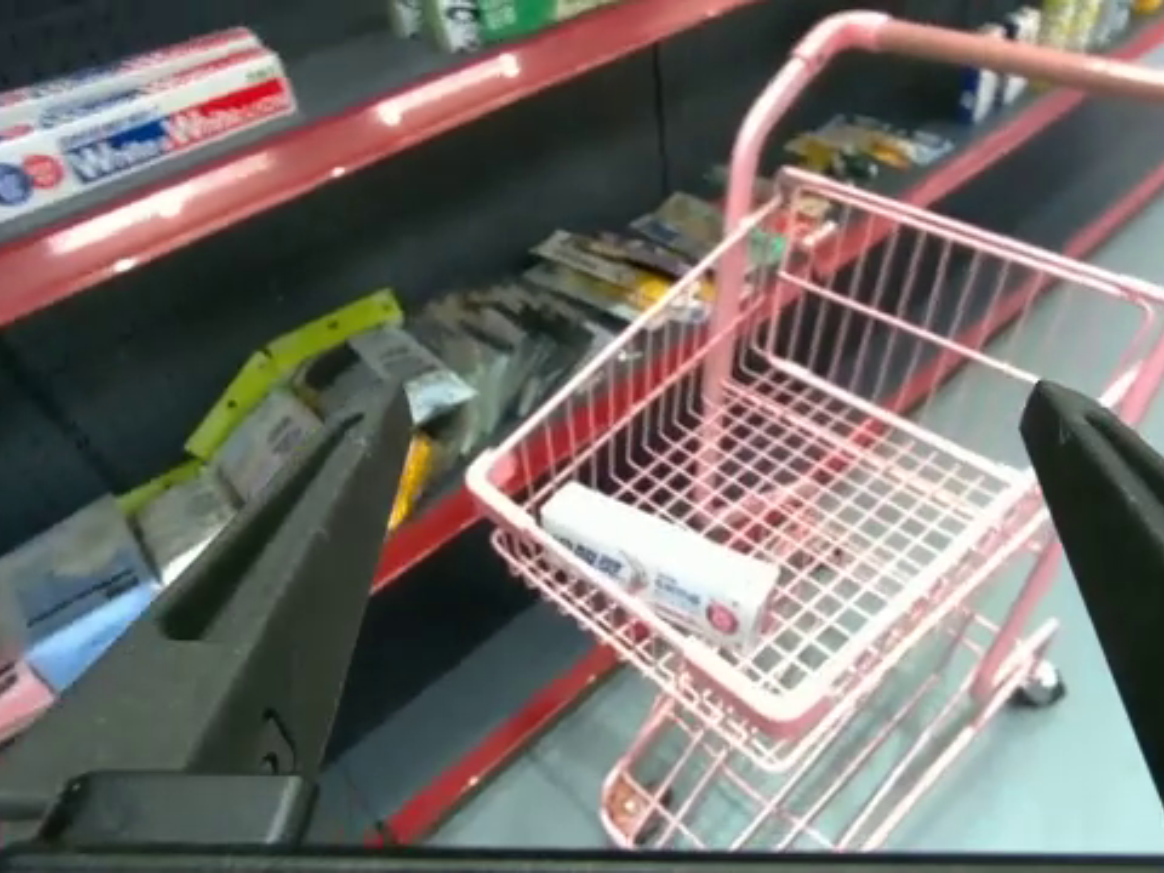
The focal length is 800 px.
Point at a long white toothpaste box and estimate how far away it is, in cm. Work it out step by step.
Position in the image: (699, 583)
Edge pixels: (542, 519), (766, 613)
Size in pixels = √((766 − 542)² + (613 − 519)²) = 243 px
Real size ≈ 19.4 cm
Depth = focal length × real size ÷ size in pixels = 800 × 19.4 ÷ 243 = 63.9 cm
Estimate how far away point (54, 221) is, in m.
0.53
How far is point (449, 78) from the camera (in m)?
0.66
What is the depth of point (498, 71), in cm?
68.5
